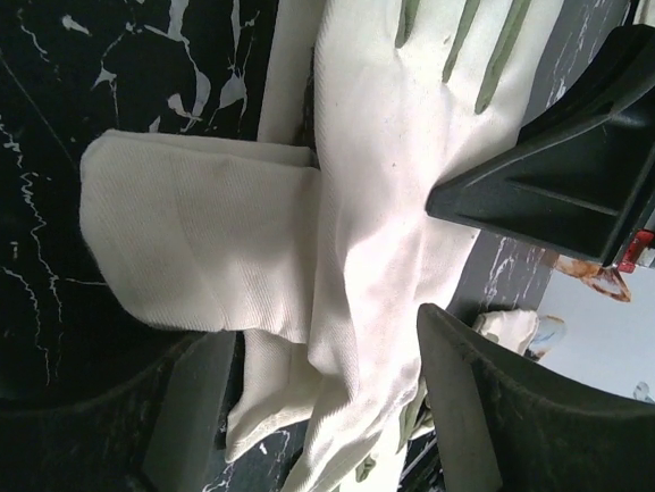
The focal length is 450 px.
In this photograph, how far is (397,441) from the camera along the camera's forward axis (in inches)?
12.56

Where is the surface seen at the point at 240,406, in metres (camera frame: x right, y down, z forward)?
(-0.034, 0.063, 0.172)

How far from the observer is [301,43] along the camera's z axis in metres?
0.12

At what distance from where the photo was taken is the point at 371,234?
0.533ft

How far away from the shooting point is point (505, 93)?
18.7cm

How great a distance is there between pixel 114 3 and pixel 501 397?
10.6 cm

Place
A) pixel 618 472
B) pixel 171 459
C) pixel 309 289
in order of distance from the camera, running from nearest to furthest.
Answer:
pixel 618 472 < pixel 171 459 < pixel 309 289

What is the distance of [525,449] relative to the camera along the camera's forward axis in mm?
66

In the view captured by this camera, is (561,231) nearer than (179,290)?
No

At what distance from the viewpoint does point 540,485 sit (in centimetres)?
6.2

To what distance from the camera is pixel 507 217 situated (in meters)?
0.20

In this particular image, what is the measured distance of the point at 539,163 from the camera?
194 millimetres

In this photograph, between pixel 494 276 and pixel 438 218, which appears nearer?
pixel 438 218

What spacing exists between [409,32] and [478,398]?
0.10 meters

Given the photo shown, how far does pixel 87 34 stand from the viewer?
0.09 meters

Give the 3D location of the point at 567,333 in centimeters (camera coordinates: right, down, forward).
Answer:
(37.4, 13.7, 68.8)

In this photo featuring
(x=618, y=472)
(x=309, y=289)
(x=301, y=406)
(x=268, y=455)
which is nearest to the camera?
(x=618, y=472)

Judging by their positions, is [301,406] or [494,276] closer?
[301,406]

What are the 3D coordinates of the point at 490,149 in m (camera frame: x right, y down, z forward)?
(0.074, -0.043, 0.201)

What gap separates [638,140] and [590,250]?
0.05 meters

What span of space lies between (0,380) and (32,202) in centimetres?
4.4

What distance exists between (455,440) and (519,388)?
32 millimetres

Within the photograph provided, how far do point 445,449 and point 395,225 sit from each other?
0.09 meters
